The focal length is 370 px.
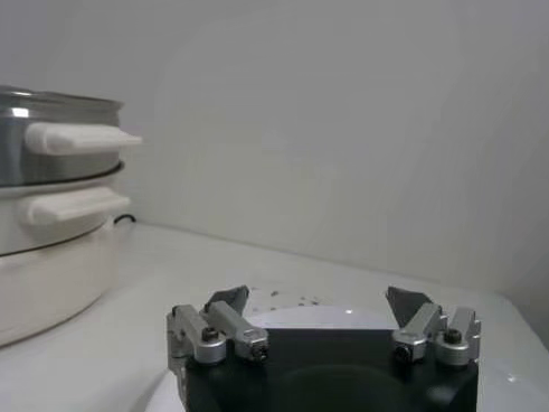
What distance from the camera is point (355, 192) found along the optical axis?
1.908ft

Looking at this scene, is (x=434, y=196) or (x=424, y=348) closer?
(x=424, y=348)

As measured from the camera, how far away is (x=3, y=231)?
1.027 ft

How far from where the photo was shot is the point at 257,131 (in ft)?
2.003

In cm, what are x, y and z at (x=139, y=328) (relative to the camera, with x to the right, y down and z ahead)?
(-14.0, 12.7, 39.1)

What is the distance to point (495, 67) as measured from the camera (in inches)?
19.11

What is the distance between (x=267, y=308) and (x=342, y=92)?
13.26 inches

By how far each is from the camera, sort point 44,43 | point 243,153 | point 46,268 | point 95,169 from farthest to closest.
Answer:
point 44,43 → point 243,153 → point 95,169 → point 46,268

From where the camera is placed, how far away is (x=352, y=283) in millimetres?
542

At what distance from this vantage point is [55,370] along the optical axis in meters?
0.324

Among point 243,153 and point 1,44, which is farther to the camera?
point 1,44

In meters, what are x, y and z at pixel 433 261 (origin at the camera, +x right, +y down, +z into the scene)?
(0.255, 0.089, 0.567)

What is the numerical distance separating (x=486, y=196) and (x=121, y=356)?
51.4 centimetres

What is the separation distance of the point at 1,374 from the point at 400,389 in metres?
0.336

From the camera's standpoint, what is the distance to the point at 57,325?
38.4cm

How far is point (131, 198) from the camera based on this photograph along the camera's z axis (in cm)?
71.3

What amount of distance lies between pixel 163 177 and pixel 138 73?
186 mm

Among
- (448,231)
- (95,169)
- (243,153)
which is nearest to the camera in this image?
(95,169)

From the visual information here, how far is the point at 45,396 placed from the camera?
11.64 inches

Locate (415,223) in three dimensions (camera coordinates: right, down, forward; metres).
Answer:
(0.223, 0.027, 0.563)

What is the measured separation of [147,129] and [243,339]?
60.3cm

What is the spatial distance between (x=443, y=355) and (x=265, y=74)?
529 mm
